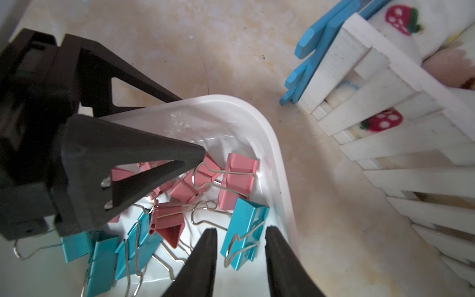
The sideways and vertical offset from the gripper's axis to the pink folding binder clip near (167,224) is 6.2 centimeters left and 3.1 centimeters down.
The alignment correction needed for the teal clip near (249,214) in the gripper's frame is 0.9 centimeters right and 2.7 centimeters down.
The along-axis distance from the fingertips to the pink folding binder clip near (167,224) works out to 3.6 centimeters.
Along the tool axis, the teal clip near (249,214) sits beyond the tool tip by 4.3 centimeters.
